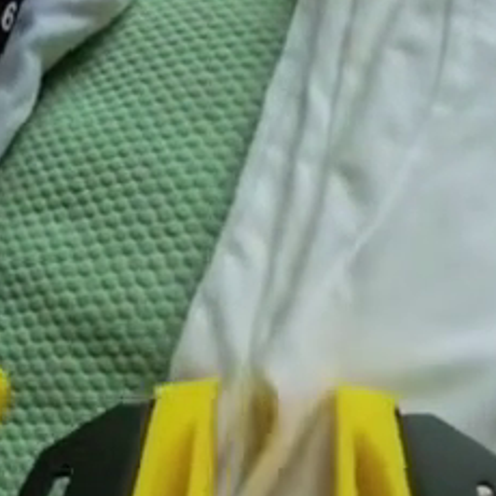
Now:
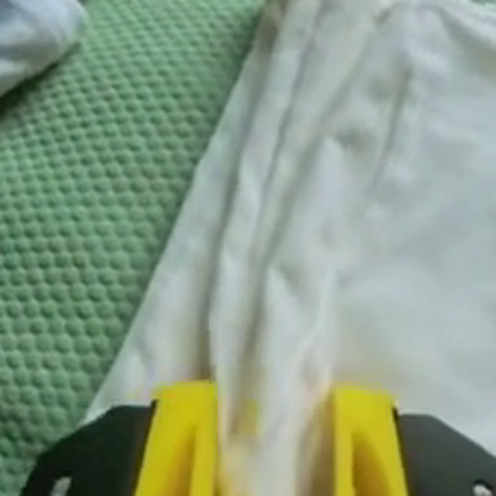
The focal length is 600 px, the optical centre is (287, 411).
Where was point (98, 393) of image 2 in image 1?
[193, 300]
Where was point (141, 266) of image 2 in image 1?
[224, 184]
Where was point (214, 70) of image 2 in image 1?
[271, 7]
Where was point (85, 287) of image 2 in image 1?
[171, 209]
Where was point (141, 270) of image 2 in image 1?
[224, 187]
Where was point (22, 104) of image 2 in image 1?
[90, 57]
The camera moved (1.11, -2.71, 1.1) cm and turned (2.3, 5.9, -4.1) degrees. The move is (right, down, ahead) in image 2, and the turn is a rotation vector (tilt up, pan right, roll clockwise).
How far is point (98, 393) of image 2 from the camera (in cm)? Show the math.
Match in image 1: (193, 300)
Lens distortion: too large to triangulate
Depth by eye ~ 18.7 cm
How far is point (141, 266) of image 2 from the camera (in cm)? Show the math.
Match in image 1: (224, 184)
Lens distortion: too large to triangulate
Depth by eye ~ 20.3 cm
